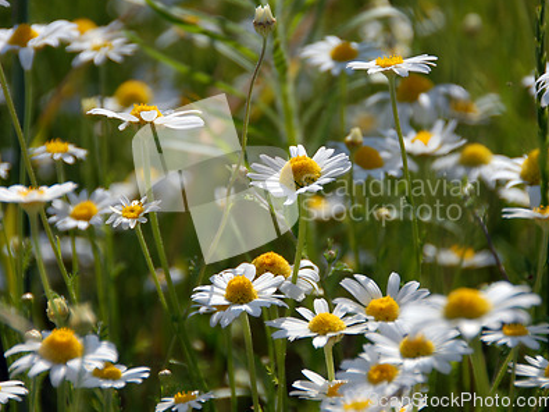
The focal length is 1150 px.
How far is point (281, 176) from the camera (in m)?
0.33
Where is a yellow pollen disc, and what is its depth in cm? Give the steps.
Location: (466, 304)
Endpoints: (445, 305), (491, 304)
Apparent size = sqrt((491 - 445)**2 + (305 - 304)**2) = 46 px
Real size ~ 1.0 cm
Distance = focal length * real size / apparent size = 1150 * 1.0 / 46 = 25.0 cm
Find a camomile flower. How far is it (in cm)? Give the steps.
Location: (60, 355)
Endpoints: (6, 357), (116, 351)
Apparent size = sqrt((116 - 6)**2 + (357 - 351)**2) = 110 px
Real size ~ 2.8 cm
Distance = focal length * real size / apparent size = 1150 * 2.8 / 110 = 29.3 cm
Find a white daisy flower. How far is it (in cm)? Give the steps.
Location: (477, 308)
Endpoints: (406, 315), (539, 301)
Apparent size = sqrt((539 - 406)**2 + (315 - 301)**2) = 134 px
Real size ~ 3.0 cm
Distance = focal length * real size / apparent size = 1150 * 3.0 / 134 = 25.7 cm
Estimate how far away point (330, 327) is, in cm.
31.2
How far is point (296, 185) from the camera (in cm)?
32.2
